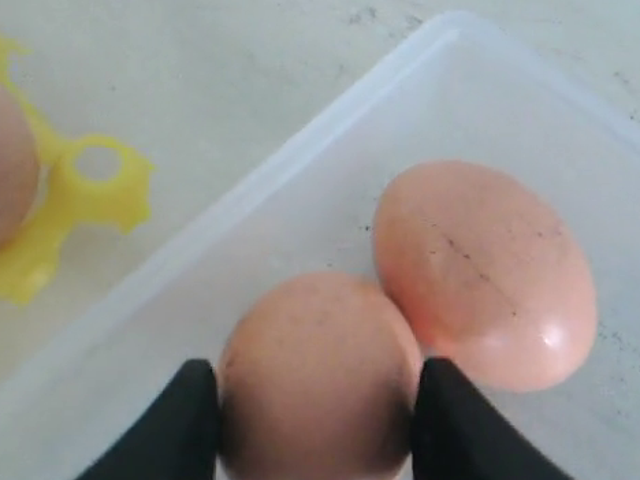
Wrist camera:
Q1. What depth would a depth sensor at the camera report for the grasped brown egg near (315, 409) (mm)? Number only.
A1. 104

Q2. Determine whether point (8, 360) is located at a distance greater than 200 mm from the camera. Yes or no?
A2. no

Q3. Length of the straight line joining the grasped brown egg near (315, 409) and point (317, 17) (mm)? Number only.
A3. 157

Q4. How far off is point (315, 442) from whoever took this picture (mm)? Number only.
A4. 102

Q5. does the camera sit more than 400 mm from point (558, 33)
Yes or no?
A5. no

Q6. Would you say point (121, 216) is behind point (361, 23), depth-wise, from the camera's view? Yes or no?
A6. no

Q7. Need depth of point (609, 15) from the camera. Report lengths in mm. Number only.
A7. 233

